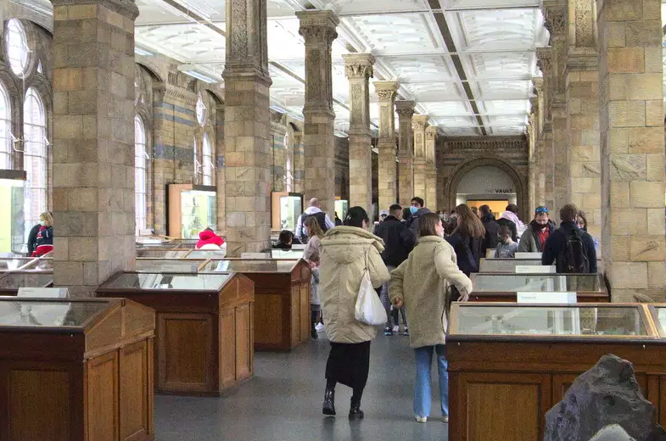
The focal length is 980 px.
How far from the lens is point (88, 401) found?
6186mm

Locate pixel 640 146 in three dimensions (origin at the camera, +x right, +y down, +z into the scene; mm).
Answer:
(2746, -674, 9043)

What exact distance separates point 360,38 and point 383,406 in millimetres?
16584

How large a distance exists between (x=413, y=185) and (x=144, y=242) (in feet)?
68.2

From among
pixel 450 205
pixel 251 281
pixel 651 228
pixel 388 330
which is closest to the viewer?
pixel 651 228

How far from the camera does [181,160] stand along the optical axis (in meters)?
29.4

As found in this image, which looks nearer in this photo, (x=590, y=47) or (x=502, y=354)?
(x=502, y=354)

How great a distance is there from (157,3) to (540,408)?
1634cm

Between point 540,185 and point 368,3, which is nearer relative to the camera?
point 368,3

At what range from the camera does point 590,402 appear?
120 inches

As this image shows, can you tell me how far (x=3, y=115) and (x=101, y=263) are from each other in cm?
1095

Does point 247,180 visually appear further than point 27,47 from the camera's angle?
No

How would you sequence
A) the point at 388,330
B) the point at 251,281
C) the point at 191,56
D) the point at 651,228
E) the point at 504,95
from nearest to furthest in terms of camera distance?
the point at 651,228
the point at 251,281
the point at 388,330
the point at 191,56
the point at 504,95

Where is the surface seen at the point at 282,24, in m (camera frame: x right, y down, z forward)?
(-1.21, -4.66, 23.04)

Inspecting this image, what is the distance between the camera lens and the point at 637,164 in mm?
9063

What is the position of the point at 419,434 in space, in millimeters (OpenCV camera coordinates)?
(639, 1605, 7529)

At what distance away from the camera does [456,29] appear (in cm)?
2288

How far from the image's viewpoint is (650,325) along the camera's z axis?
19.8 ft

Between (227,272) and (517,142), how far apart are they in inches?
1842

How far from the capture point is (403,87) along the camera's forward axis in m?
34.2

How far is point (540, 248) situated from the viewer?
15.1 metres

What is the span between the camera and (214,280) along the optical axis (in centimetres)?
941

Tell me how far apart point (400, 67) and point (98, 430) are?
24.0 m
